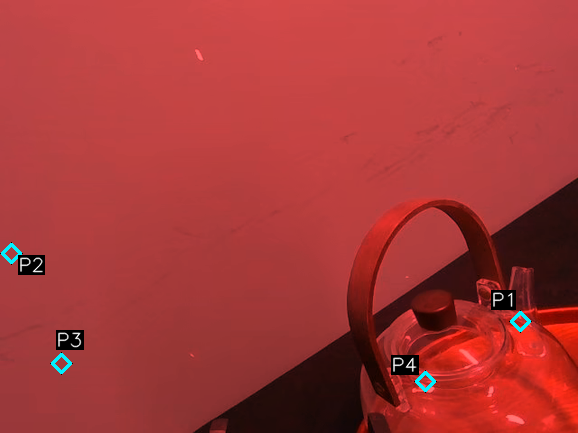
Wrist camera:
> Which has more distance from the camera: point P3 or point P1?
Point P3 is deeper.
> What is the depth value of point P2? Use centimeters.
Close to 34.5 cm.
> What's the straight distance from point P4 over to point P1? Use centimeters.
Just about 6.8 cm.
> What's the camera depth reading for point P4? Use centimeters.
Roughly 20.3 cm.
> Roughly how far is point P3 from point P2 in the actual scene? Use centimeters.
approx 12.6 cm
